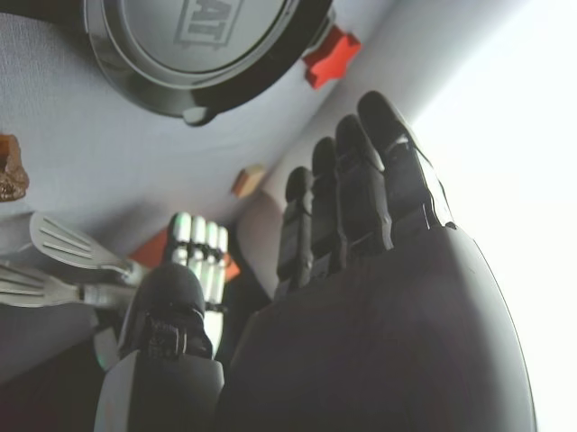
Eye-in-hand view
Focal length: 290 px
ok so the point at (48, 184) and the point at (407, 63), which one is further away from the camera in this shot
the point at (407, 63)
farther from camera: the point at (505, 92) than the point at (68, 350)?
nope
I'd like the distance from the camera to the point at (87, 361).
around 61.3cm
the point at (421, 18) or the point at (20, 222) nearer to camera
the point at (20, 222)
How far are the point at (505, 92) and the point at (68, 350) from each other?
around 87.4cm
